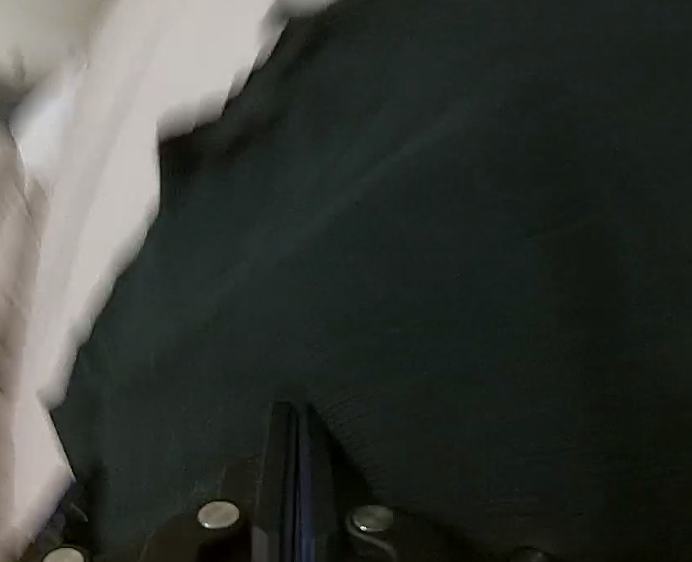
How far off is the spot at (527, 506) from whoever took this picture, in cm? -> It's about 9.1 centimeters away.
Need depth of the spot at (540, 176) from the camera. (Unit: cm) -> I'd say 10.9 centimeters.
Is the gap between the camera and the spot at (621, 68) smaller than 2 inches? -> No.
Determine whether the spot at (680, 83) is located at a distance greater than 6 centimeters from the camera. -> Yes.
